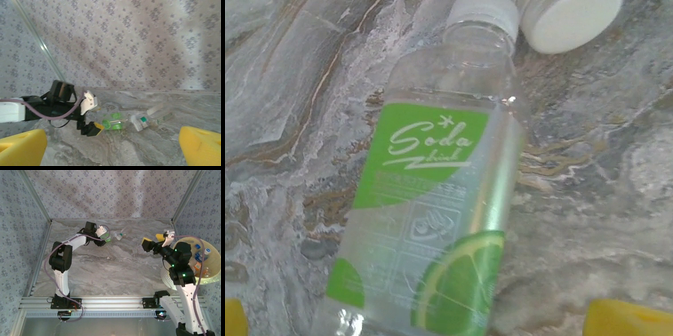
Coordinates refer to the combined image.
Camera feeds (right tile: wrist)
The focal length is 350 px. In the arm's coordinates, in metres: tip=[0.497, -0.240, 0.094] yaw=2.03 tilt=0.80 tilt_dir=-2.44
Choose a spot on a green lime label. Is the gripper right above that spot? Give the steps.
Green lime label: pixel (427, 232)
Spot straight below the gripper: (422, 318)
Error right in the picture ≈ 0.003 m
Error up in the picture ≈ 0.026 m
Picture right, in the arm's axes = (cos(yaw), sin(yaw)) = (cos(2.03), sin(2.03)) = (-0.443, 0.896)
Picture up, in the arm's axes = (-sin(yaw), cos(yaw)) = (-0.896, -0.443)
Move = error right · picture right + error up · picture up = 0.003 · (-0.443, 0.896) + 0.026 · (-0.896, -0.443) = (-0.025, -0.009) m
New position = tip + move = (0.497, -0.240) + (-0.025, -0.009) = (0.472, -0.249) m
Length of the move = √((-0.025)² + (-0.009)²) = 0.027 m
Lined up (within 0.02 m)? 0.027 ≥ 0.02, so no
